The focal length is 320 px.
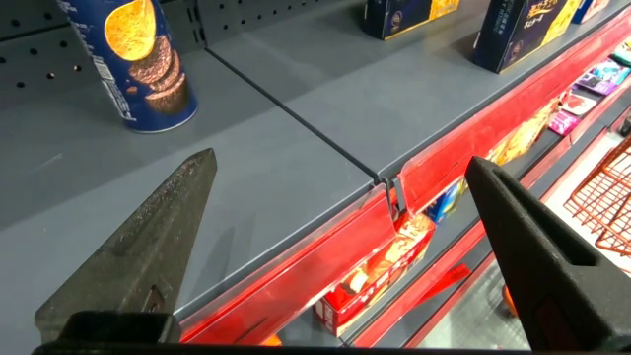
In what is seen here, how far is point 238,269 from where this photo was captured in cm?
19.0

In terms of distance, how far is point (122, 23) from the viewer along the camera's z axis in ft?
0.707

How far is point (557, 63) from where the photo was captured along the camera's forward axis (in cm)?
36.8

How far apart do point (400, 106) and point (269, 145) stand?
13.1 cm

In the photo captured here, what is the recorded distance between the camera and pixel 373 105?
0.303 m

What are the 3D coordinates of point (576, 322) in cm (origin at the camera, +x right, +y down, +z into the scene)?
(6.0, 3.2, 7.3)

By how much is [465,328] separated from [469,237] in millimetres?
502

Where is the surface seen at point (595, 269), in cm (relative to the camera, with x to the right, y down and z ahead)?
(6.8, 2.1, 7.8)

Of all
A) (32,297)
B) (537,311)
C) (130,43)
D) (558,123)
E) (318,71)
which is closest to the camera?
(537,311)

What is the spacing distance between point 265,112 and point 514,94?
0.254 metres

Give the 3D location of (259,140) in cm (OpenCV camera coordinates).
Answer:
(-4.6, -3.5, 26.8)

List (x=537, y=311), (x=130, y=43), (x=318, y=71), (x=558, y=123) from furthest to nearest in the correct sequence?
(x=558, y=123) → (x=318, y=71) → (x=130, y=43) → (x=537, y=311)

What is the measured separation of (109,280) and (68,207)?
194mm

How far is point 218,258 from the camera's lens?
0.195m

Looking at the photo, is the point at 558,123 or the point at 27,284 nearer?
the point at 27,284

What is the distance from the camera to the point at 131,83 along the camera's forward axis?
0.789 ft

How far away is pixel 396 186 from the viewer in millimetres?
250

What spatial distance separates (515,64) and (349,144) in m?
0.238

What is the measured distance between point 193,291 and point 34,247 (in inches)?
4.43

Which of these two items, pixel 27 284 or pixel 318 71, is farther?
pixel 318 71

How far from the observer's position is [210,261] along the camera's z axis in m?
0.194

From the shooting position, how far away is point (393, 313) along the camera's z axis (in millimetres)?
605

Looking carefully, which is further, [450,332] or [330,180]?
[450,332]
